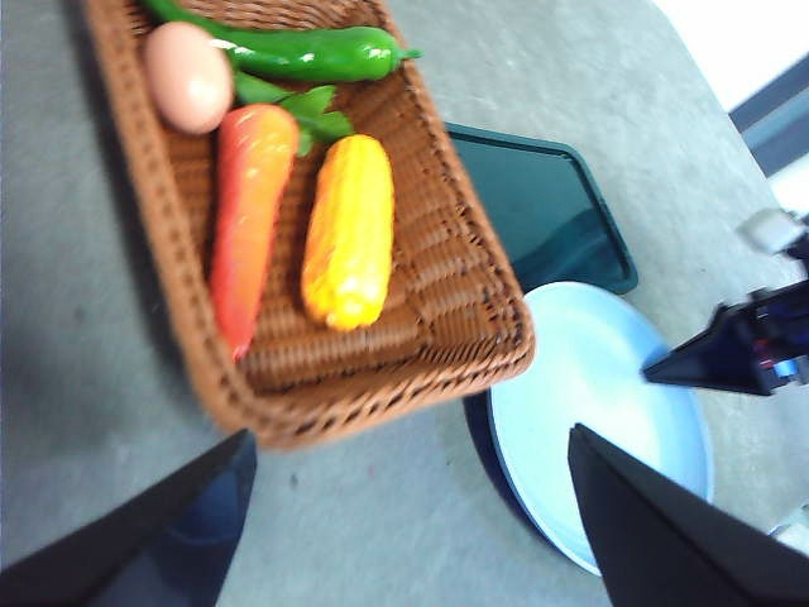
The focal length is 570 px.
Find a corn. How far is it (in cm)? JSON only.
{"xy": [348, 230], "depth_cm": 30.1}
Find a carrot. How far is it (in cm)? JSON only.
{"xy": [247, 209], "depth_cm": 29.0}
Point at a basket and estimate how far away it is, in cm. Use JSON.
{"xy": [153, 204], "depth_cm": 23.8}
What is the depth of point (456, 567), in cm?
31.6
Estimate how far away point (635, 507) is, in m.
0.091
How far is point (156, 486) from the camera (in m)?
0.095
